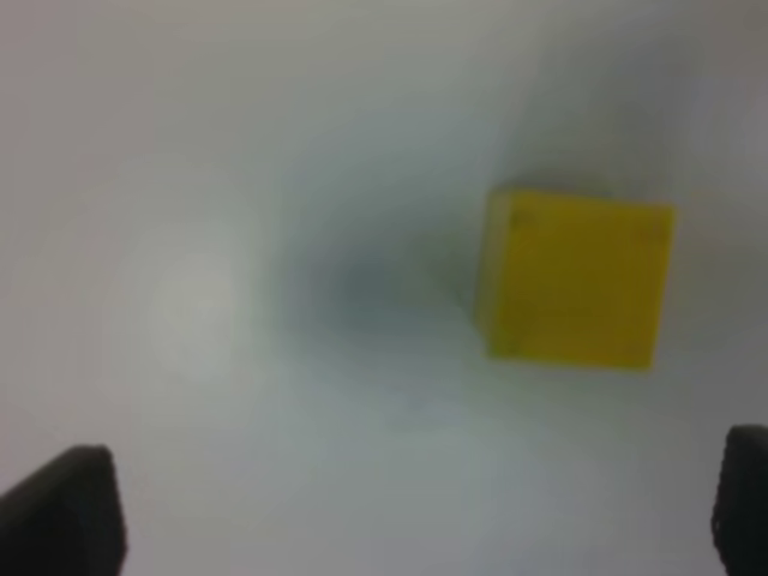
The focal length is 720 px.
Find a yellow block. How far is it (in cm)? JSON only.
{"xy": [574, 264], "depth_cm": 17.1}
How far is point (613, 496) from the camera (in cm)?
21.1
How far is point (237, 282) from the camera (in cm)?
20.8
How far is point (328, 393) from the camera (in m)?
0.21
